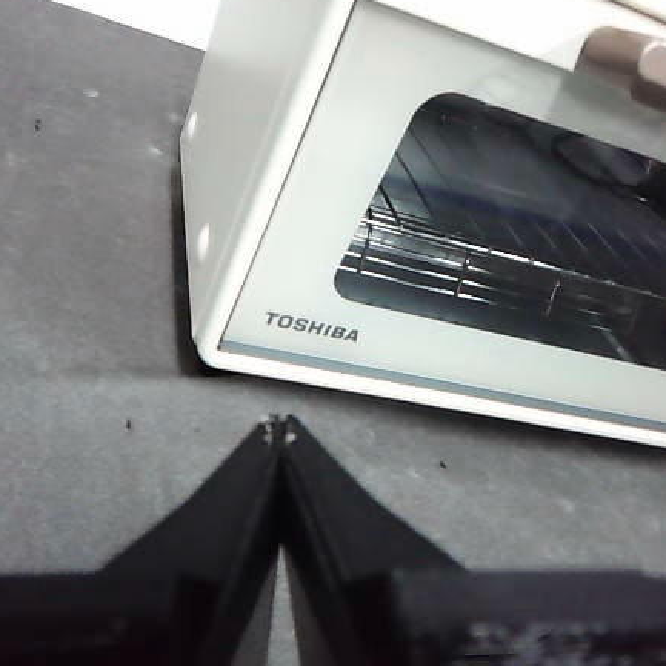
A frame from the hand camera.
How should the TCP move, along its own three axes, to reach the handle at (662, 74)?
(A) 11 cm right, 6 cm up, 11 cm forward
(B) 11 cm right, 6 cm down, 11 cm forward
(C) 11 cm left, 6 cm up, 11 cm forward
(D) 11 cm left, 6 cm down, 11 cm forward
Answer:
A
